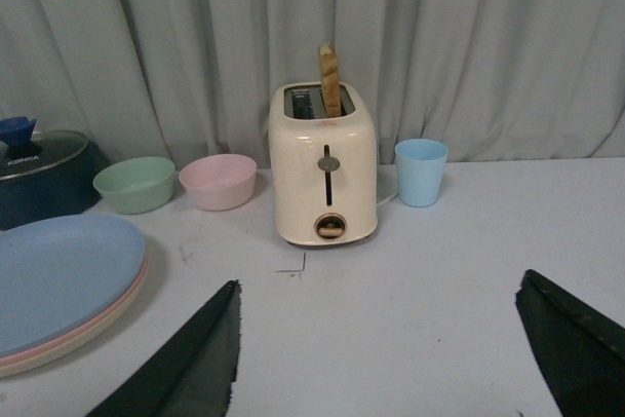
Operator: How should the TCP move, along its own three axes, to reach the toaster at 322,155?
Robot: Left: 1.6cm; down: 12.5cm; forward: 34.2cm.
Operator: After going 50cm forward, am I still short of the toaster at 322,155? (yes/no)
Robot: No.
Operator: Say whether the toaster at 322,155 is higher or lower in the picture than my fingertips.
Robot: Higher.
